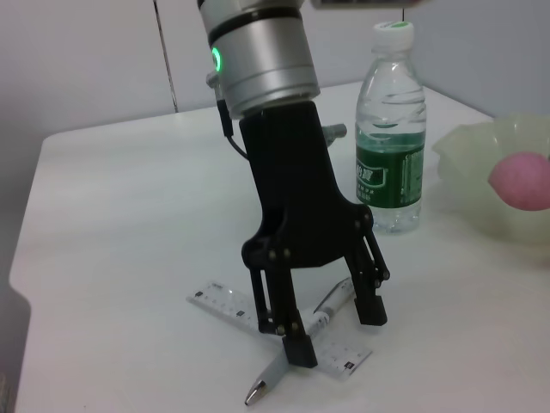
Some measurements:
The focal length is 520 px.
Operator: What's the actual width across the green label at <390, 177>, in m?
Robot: 0.057 m.
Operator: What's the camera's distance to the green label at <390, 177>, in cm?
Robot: 44.6 cm.
